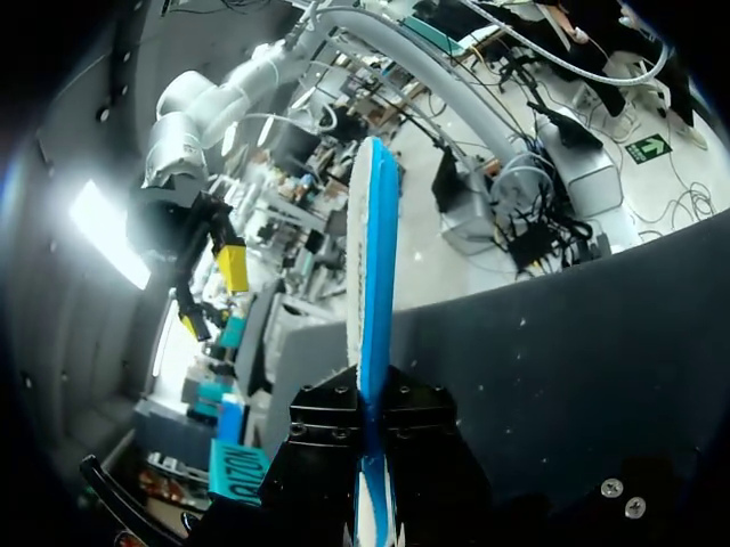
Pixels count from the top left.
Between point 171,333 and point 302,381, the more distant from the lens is point 171,333.
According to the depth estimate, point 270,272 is 4.16 m from the camera.
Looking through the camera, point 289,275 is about 3.39 m away.
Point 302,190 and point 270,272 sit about 2.29 m from each other.
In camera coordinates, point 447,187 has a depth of 0.92 m.
